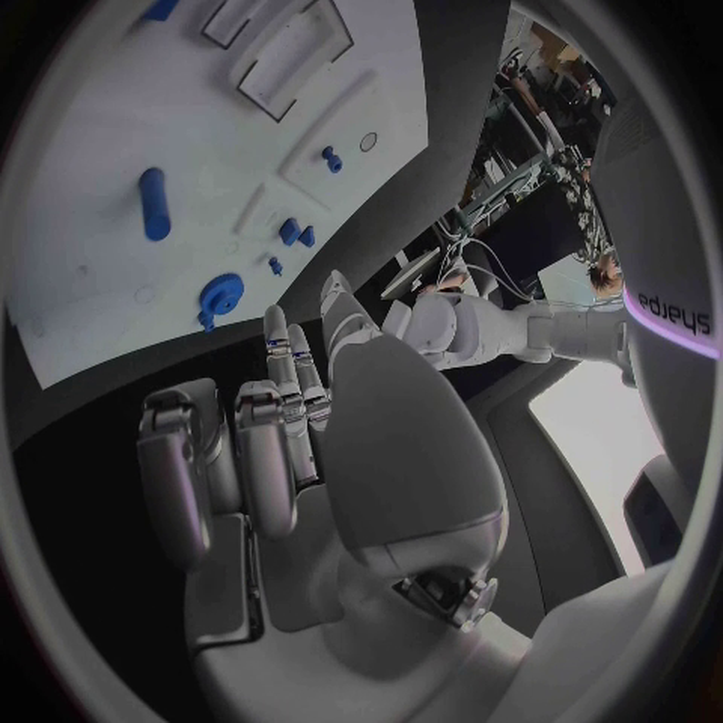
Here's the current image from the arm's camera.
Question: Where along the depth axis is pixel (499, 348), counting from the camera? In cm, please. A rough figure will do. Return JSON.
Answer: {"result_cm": 34}

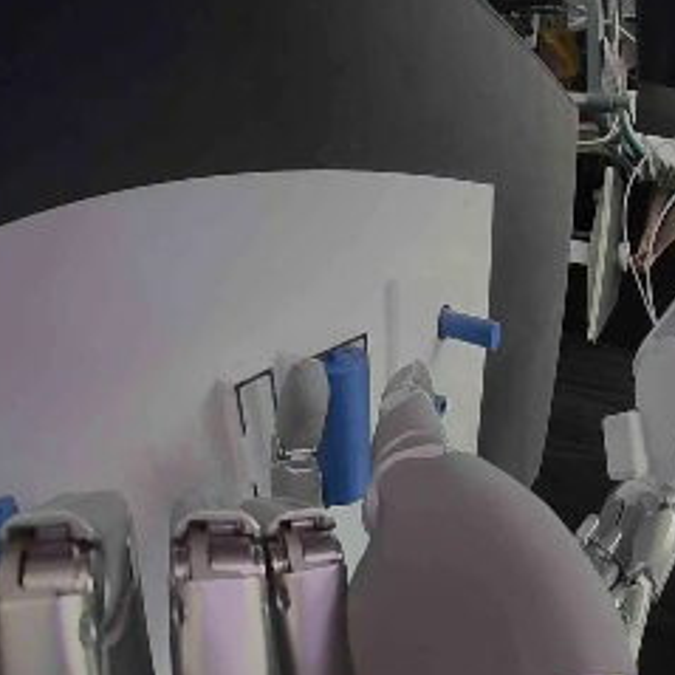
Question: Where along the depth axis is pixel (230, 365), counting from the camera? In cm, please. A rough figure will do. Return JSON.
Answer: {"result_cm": 16}

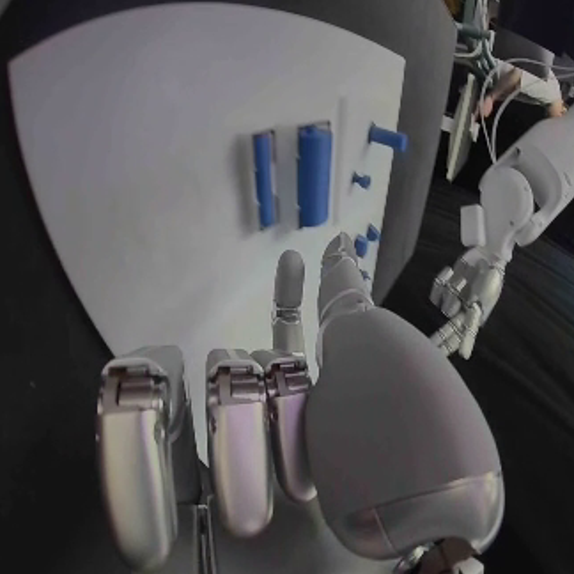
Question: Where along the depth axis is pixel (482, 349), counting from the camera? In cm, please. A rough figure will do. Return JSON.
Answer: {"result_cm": 83}

